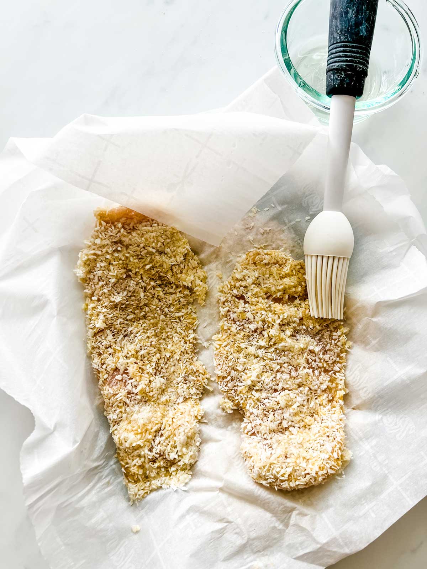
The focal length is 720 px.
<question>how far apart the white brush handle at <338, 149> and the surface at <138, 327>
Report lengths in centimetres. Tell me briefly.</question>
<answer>19.1 cm</answer>
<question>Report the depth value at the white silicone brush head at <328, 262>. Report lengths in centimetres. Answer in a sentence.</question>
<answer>I'd say 51.1 cm.</answer>
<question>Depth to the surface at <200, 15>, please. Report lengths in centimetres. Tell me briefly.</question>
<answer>Close to 56.5 cm.</answer>
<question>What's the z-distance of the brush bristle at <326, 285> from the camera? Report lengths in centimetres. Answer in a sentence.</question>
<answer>It's roughly 51.2 cm from the lens.</answer>
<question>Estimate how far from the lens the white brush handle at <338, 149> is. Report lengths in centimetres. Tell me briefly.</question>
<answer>Maybe 49.7 cm.</answer>
